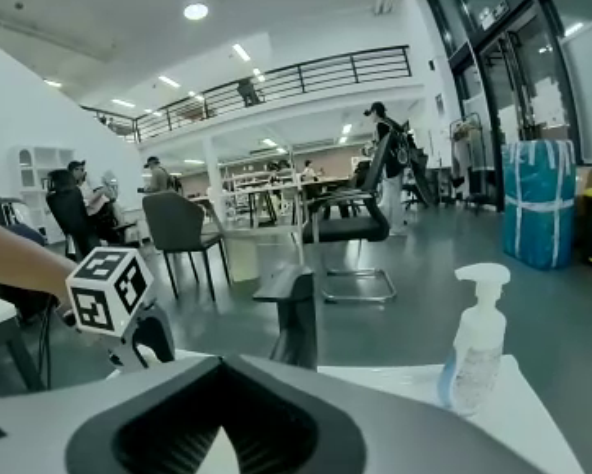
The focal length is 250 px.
point [352, 272] to point [59, 66] dist (meters)	8.77
depth of point [311, 31] (meters)	5.16
point [206, 299] z-depth (meters)	1.68
point [233, 286] camera depth (meters)	1.90
point [179, 144] distance from viewpoint (meters)	5.70
depth to point [40, 141] (meters)	2.08
d(point [206, 299], point [311, 31]) (meters)	6.59
